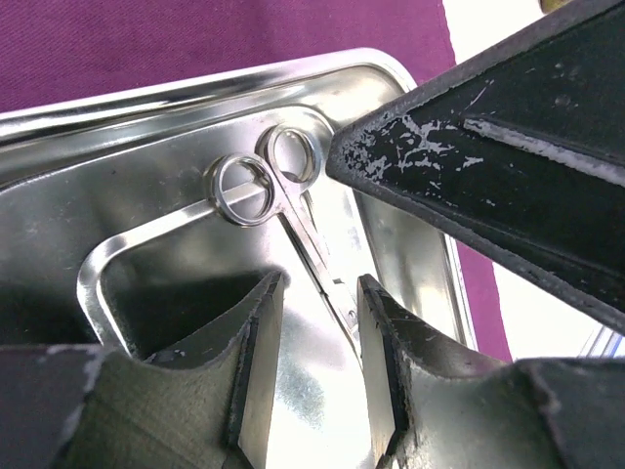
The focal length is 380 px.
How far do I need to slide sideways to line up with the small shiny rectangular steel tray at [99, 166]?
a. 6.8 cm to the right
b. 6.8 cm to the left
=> b. 6.8 cm to the left
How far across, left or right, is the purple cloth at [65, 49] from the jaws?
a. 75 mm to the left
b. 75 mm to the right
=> a. 75 mm to the left
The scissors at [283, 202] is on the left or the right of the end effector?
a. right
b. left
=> b. left
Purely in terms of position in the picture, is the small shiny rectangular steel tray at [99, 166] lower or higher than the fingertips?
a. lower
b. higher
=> b. higher
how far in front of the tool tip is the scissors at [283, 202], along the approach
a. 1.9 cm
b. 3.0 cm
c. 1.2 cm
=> b. 3.0 cm
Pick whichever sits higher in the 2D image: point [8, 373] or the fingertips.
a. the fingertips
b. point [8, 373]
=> a. the fingertips
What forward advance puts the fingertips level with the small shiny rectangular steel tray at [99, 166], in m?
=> 0.009 m
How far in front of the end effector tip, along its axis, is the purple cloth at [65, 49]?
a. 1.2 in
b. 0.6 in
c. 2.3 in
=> a. 1.2 in
